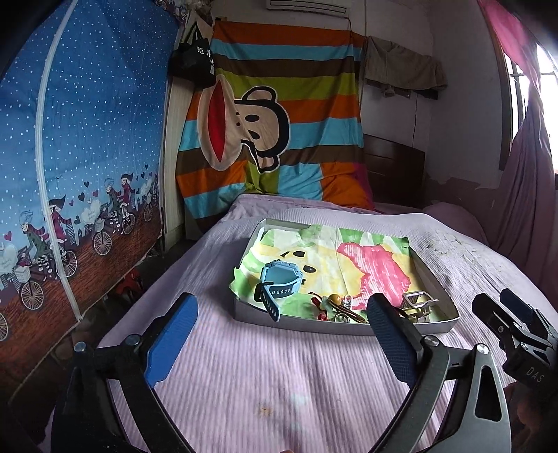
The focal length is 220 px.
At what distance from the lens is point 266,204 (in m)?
1.085

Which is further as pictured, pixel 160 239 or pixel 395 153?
pixel 395 153

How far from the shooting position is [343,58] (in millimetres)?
1238

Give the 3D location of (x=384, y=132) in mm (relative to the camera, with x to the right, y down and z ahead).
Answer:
(856, -842, 1473)

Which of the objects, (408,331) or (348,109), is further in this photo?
(348,109)

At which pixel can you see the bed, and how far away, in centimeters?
[279, 376], 17.9 centimeters

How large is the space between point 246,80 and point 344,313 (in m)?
1.620

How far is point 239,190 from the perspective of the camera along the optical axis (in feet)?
4.038

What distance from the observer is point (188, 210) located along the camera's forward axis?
1337mm

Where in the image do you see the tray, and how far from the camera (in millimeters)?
[334, 328], 229 millimeters

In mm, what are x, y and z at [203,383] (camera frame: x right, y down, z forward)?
(-69, 133, 149)

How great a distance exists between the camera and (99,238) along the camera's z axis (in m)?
0.570

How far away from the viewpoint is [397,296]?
12.55 inches

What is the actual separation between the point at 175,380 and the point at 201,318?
0.084m

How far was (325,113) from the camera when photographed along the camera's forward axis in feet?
4.406

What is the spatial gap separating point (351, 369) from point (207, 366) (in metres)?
0.153

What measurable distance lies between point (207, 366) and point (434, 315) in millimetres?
344

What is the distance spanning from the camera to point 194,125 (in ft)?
3.824

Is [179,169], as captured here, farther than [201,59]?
Yes
